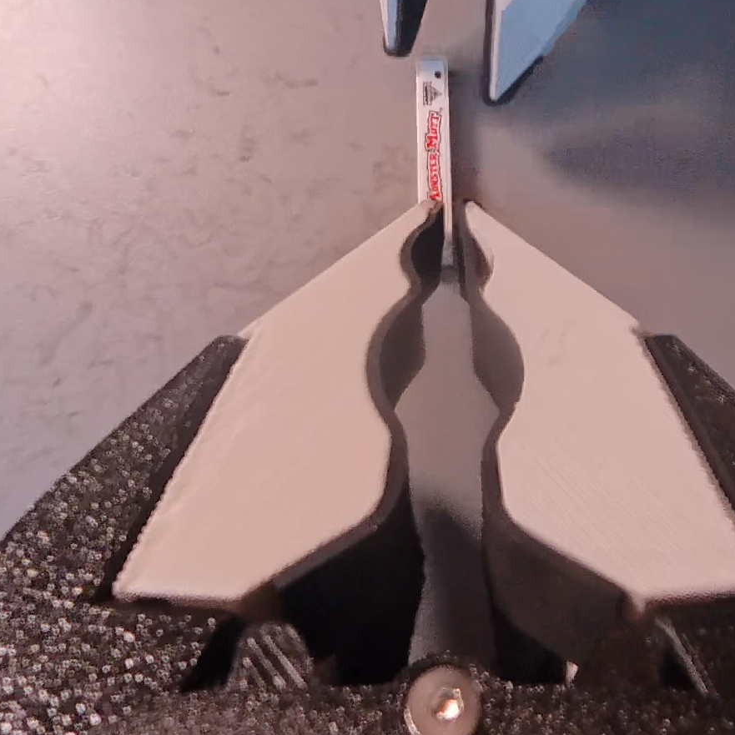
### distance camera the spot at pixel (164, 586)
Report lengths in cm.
About 7.1cm.

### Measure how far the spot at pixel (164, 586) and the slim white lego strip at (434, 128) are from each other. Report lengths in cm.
~12.4cm

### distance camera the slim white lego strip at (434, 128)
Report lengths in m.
0.159m from the camera.

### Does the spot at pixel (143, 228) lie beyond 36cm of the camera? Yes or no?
no

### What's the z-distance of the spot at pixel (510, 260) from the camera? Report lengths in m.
That's 0.111m.

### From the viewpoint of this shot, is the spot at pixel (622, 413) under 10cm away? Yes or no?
yes

